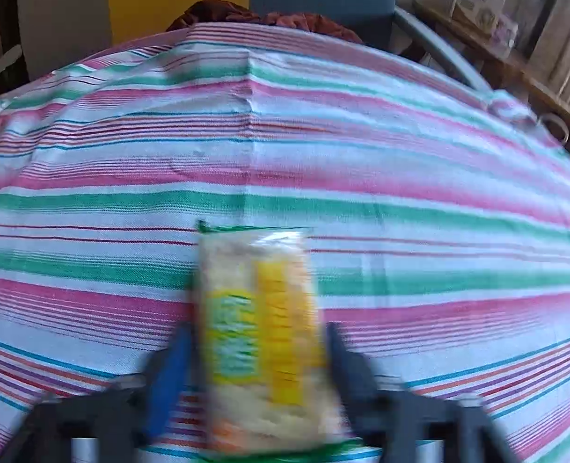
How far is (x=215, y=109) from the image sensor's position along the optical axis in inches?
7.88

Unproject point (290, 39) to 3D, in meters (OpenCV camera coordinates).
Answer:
(0.011, -0.206, 0.258)

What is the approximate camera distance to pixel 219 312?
106mm

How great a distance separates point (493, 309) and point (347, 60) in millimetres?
266

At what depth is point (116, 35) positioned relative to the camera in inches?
22.12

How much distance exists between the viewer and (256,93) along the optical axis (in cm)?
21.2

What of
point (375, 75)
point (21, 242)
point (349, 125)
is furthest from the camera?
point (375, 75)

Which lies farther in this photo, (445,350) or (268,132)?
(268,132)

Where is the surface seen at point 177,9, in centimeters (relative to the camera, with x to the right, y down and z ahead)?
(-25.5, -58.3, 54.0)

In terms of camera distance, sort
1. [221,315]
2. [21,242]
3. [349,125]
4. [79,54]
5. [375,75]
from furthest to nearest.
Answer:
[79,54]
[375,75]
[349,125]
[21,242]
[221,315]

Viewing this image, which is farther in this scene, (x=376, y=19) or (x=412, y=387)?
(x=376, y=19)

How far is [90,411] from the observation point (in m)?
0.05

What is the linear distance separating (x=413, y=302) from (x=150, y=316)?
0.437ft

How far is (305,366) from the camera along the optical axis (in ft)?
0.32

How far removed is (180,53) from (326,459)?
1.087 feet

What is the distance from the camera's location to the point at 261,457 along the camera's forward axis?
0.09 m

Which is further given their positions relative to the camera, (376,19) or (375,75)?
(376,19)

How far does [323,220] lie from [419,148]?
11.6 centimetres

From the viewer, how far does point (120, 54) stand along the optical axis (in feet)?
0.82

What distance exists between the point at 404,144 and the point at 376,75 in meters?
0.11

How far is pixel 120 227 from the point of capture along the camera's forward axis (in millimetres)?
142

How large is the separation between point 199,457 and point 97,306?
0.09m

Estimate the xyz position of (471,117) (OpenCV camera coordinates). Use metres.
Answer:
(0.215, -0.133, 0.259)
